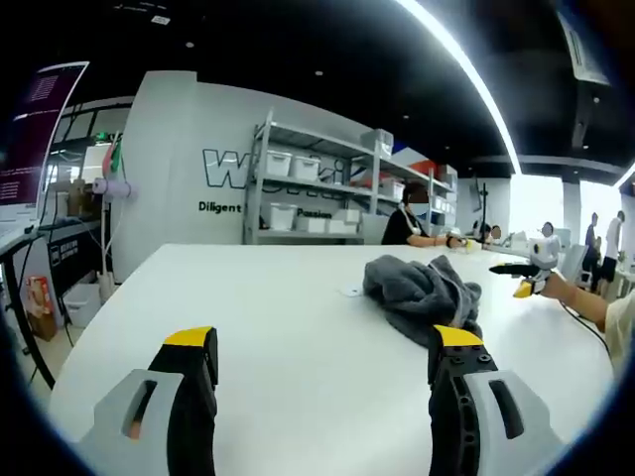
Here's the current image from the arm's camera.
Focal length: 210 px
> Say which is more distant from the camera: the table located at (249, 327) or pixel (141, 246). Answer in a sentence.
Seen from the camera, of the table located at (249, 327) and pixel (141, 246) the further one is pixel (141, 246).
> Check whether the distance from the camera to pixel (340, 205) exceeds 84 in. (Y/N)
Y
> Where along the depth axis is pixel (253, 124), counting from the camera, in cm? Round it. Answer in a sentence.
Along the camera's viewing axis, pixel (253, 124) is 232 cm out.
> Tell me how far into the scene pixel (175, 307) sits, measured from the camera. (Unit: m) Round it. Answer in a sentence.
Pixel (175, 307) has a depth from the camera of 0.25 m.
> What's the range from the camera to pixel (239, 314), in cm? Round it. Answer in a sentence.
Pixel (239, 314) is at a depth of 28 cm.
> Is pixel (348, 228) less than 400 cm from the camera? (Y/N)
Y
